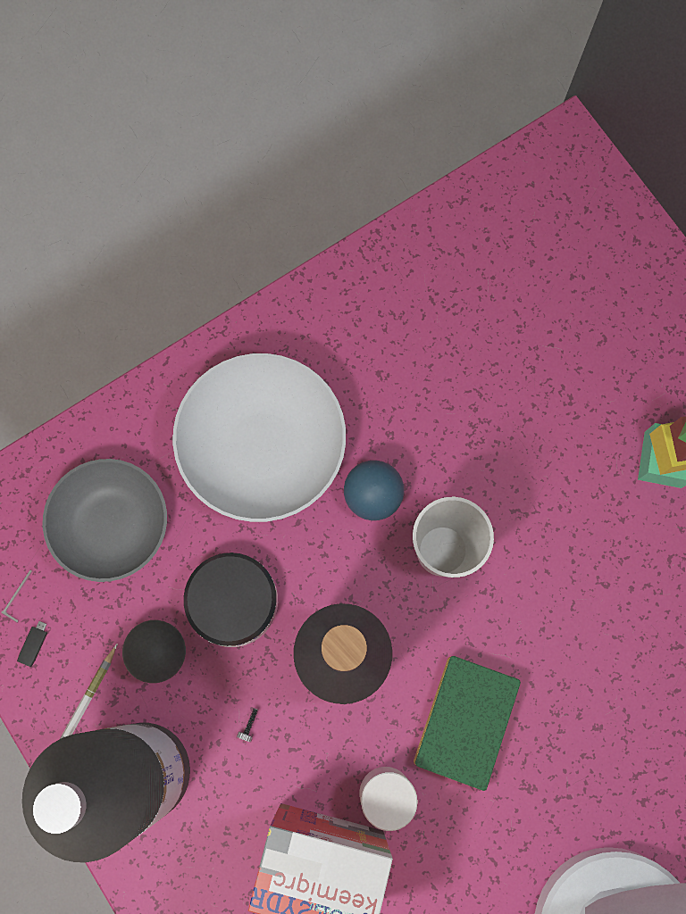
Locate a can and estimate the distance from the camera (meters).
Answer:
[230, 600], 0.994 meters

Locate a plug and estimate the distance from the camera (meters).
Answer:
(32, 644), 1.013 meters

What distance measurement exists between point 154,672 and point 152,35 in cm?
137.8

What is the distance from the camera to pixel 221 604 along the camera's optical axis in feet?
3.26

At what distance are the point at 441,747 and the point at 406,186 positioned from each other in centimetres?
117.6

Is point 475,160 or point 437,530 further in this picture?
point 475,160

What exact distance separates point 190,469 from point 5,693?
0.27 meters

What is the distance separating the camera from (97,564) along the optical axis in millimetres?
1024

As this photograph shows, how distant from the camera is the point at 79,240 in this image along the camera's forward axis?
1.87 meters

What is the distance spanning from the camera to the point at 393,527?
1045mm

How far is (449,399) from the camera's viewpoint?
107.1cm

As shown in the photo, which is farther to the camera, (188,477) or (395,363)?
(395,363)

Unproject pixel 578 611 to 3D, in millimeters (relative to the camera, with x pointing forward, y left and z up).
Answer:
(1029, -222, -146)

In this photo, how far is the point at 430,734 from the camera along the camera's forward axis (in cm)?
97.9

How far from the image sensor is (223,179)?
189.8 centimetres

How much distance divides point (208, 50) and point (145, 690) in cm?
133.0

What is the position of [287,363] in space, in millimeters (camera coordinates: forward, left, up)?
(1033, 53, 88)

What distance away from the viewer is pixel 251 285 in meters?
1.86
